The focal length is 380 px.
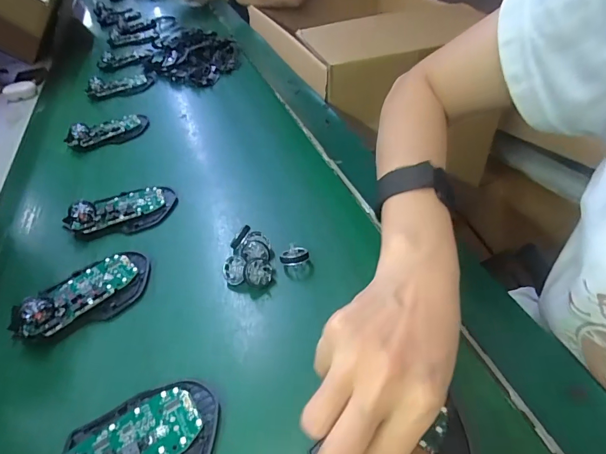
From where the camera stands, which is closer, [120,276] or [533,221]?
[120,276]

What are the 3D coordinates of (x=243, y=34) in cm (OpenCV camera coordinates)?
(-14.6, -47.3, 94.3)

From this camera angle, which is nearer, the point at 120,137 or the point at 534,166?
the point at 120,137

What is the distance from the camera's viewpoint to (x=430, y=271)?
0.741ft

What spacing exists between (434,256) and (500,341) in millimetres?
118

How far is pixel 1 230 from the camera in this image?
0.454 meters

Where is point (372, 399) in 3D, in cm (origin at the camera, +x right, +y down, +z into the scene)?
(3.2, 8.1, 17.9)

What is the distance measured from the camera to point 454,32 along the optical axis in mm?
964

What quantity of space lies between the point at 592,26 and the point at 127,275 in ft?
1.304

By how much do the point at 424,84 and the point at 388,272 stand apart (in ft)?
0.626

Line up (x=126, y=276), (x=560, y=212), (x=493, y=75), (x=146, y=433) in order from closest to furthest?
1. (x=146, y=433)
2. (x=493, y=75)
3. (x=126, y=276)
4. (x=560, y=212)

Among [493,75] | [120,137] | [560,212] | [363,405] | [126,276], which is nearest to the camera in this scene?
[363,405]

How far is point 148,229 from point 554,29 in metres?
0.400

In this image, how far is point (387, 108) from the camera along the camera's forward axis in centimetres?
36.4

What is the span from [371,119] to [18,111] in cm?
67.8

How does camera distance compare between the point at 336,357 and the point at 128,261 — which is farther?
the point at 128,261

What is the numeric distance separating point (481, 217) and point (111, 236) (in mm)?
923

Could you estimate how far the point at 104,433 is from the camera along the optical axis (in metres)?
0.257

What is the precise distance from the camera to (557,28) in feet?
0.784

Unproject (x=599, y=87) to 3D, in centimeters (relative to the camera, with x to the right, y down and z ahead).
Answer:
(18.5, -8.7, 23.9)

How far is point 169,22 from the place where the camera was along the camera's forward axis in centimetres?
114.7

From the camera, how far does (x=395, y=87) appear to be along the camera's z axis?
36.9cm

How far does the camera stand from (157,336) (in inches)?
13.47
